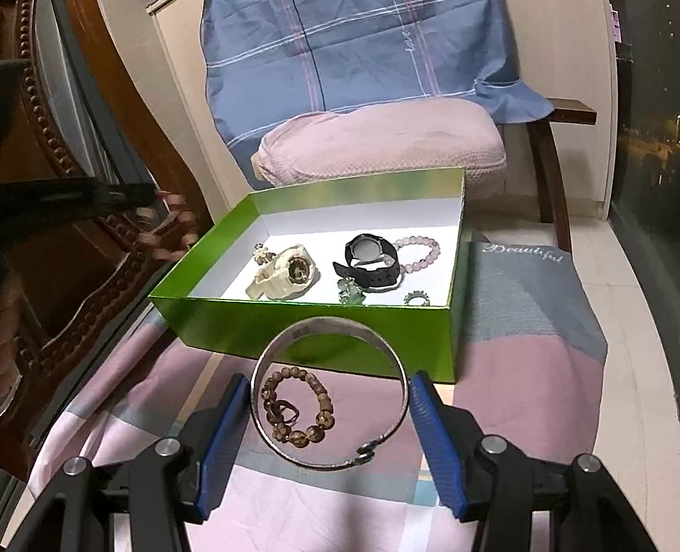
pixel x=204, y=495 distance from viewpoint = 59 mm
pixel x=113, y=160 camera range = 1038 mm
camera range to pixel x=205, y=139 = 1281 mm
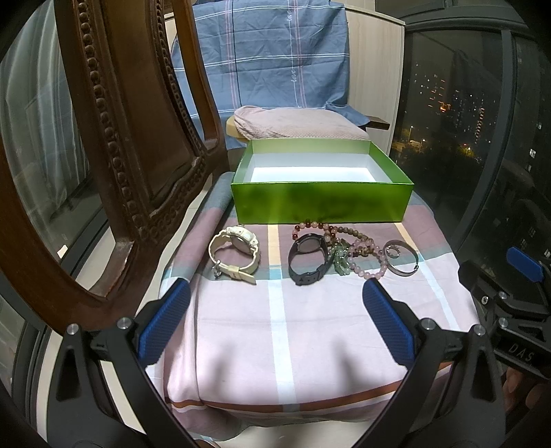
pixel x=194, y=226 distance from viewpoint = 269 mm
pixel x=300, y=297 camera range = 223 mm
camera range to pixel x=249, y=181 = 415 mm
